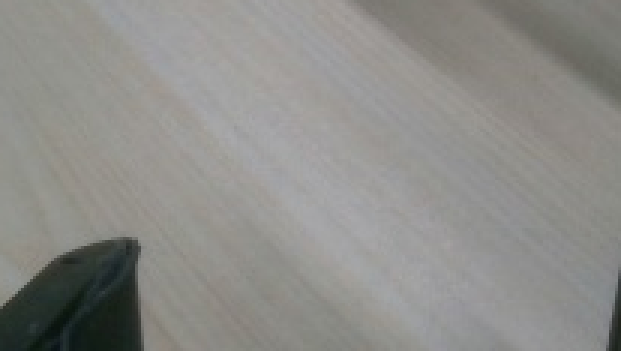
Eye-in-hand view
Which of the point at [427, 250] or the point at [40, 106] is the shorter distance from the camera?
The point at [427, 250]
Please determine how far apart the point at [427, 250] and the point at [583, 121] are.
1.9 in
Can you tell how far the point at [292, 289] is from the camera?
5.2 in
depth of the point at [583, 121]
5.8 in
